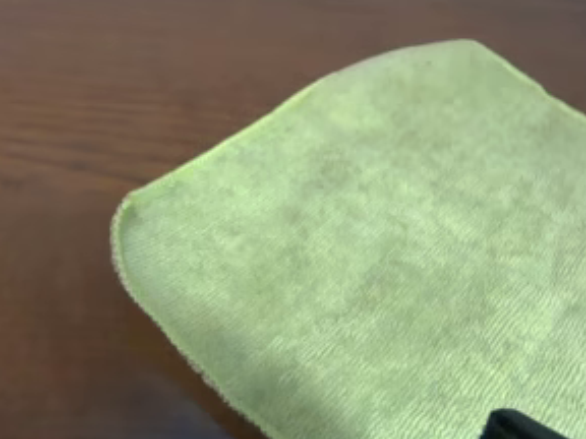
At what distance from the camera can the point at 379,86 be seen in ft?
1.38

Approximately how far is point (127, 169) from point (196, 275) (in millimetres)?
73

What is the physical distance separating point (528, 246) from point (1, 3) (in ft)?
1.13

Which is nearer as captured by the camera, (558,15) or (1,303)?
(1,303)

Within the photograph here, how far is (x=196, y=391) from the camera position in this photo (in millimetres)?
248

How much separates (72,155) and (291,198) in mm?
112

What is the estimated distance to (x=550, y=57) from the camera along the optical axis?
0.49m

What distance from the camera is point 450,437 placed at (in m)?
0.26

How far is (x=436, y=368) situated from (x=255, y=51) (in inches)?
9.15

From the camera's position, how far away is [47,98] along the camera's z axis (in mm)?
346

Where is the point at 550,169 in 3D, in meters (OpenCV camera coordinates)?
(0.139, -0.028, 0.398)

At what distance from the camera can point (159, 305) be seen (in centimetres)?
26.9

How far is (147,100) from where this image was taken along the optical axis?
14.31 inches

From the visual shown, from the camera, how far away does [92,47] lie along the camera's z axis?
389 millimetres

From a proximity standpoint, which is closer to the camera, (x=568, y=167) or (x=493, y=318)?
(x=493, y=318)

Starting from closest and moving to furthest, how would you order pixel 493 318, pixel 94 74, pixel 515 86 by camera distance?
pixel 493 318, pixel 94 74, pixel 515 86

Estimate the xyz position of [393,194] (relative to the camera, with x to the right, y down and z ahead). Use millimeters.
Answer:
(49, -13, 354)

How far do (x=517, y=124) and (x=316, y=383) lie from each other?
23.4 cm

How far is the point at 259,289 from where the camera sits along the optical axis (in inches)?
11.35

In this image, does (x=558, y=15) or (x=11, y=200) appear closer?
(x=11, y=200)

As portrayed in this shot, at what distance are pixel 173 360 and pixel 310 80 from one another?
0.22 m

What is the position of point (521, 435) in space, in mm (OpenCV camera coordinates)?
(28, 28, 92)

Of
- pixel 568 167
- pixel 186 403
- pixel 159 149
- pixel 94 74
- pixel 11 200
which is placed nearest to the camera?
pixel 186 403
